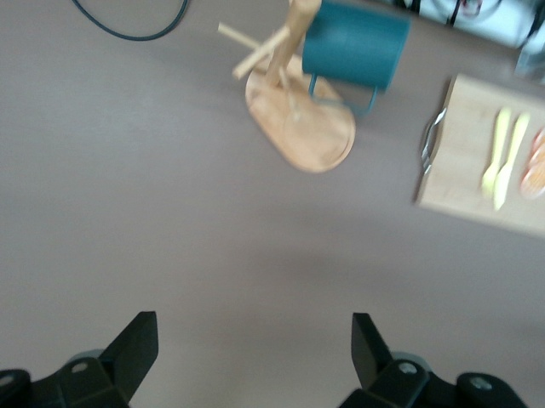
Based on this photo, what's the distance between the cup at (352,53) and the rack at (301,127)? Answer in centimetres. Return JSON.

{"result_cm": 24.2}

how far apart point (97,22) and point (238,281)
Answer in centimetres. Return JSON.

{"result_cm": 48.5}

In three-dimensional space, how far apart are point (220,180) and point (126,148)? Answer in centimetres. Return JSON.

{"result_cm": 16.4}

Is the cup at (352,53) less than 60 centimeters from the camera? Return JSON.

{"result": true}

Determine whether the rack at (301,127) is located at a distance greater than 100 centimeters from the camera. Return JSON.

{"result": false}

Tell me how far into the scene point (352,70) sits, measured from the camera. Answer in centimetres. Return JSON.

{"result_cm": 34.5}

